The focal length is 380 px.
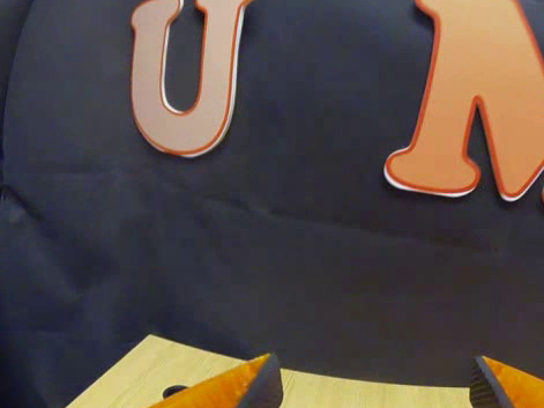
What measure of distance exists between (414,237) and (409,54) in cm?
18.3

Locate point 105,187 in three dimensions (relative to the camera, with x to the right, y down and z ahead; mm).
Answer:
(-197, -21, 400)

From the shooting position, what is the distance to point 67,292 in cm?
44.9

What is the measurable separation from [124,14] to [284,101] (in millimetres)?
215

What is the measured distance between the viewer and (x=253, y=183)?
13.52 inches

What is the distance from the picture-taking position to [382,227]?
12.58 inches

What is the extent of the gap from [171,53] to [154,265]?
0.849 feet

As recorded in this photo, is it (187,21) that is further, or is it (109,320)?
(109,320)

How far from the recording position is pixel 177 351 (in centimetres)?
44.7

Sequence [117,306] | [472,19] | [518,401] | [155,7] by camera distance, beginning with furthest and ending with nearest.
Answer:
[117,306], [155,7], [472,19], [518,401]

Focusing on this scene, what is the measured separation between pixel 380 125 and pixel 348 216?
0.319ft

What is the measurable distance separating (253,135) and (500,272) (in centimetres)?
27.5

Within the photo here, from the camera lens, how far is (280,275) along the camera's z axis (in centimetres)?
37.2

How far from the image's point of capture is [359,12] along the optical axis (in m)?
0.26

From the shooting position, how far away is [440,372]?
358mm

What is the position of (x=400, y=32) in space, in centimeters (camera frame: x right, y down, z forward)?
(9.4, -15.9, 25.7)

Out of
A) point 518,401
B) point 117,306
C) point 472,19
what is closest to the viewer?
point 518,401

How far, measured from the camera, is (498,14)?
213 mm

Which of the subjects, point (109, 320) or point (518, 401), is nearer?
point (518, 401)

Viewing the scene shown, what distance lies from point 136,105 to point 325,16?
208 millimetres

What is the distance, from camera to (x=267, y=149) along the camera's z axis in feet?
1.08

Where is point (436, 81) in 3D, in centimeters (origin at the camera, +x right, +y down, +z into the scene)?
(12.3, -11.1, 25.4)

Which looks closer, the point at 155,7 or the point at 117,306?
the point at 155,7
